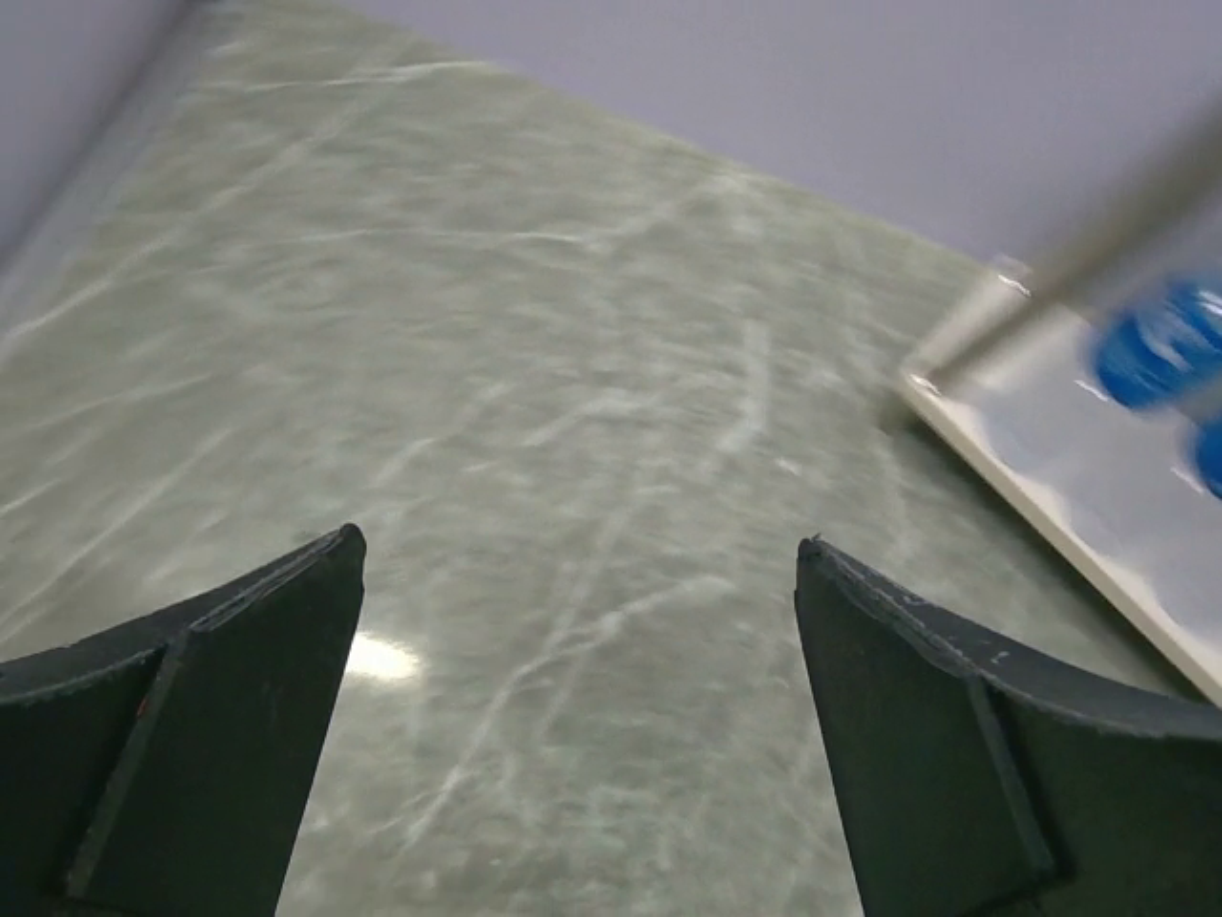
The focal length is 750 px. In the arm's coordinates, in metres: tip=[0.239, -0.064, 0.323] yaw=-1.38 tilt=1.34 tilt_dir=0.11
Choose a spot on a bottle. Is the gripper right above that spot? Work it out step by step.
Bottle: pixel (1159, 352)
Going straight down, the gripper lands at: (424, 724)
Offset right in the image ≈ 0.366 m
Offset up in the image ≈ 0.194 m
Image right, in the arm's axes = (cos(yaw), sin(yaw)) = (cos(-1.38), sin(-1.38)) = (0.190, -0.982)
Image up, in the arm's axes = (-sin(yaw), cos(yaw)) = (0.982, 0.190)
Move = offset right · image right + offset up · image up = 0.366 · (0.190, -0.982) + 0.194 · (0.982, 0.190) = (0.260, -0.323) m
Target = tip + move = (0.239, -0.064) + (0.260, -0.323) = (0.499, -0.387) m
Distance to move = √(0.260² + (-0.323)²) = 0.415 m
Lined up (within 0.02 m)? 0.415 ≥ 0.02, so no
